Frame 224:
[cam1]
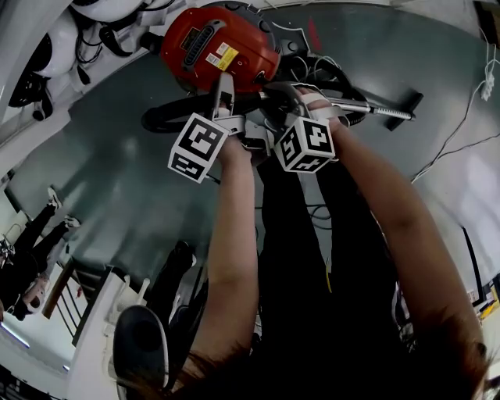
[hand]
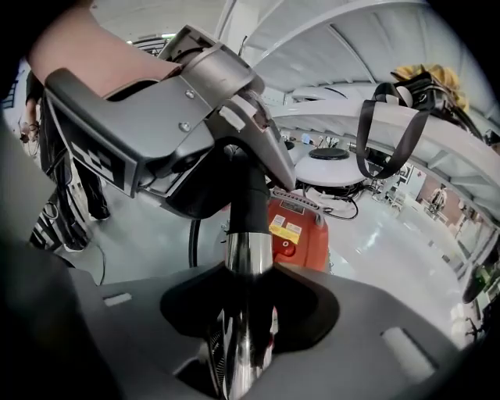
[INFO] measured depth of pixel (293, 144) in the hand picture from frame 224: 706 mm
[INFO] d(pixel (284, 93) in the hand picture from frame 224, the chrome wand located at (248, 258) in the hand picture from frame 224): 1715 mm
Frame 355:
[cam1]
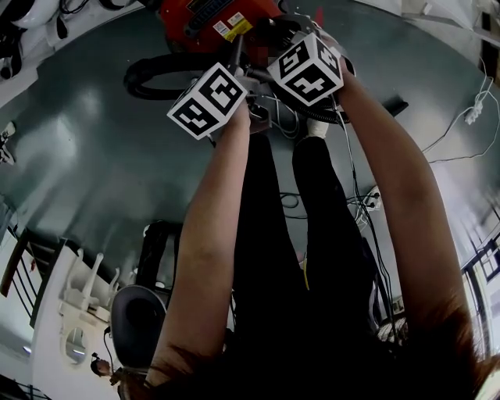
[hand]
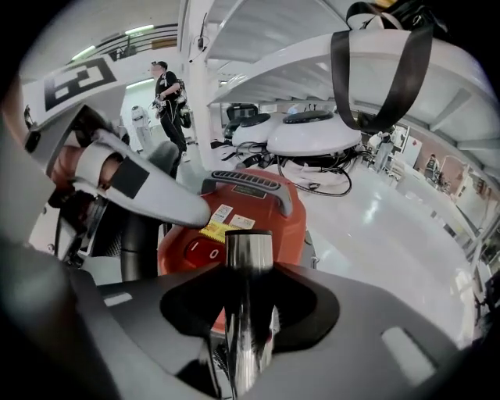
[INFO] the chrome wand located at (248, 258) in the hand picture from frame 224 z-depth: 65 mm
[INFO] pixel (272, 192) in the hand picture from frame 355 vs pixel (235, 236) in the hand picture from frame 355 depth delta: 60 mm
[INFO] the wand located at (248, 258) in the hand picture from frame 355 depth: 80 mm
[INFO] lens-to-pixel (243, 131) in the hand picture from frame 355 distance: 591 mm
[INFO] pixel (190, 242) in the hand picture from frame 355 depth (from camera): 131 mm
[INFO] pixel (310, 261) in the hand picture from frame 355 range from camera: 192 mm
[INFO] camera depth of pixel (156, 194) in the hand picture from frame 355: 61 mm
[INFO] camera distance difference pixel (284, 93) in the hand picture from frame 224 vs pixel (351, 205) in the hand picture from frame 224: 659 mm
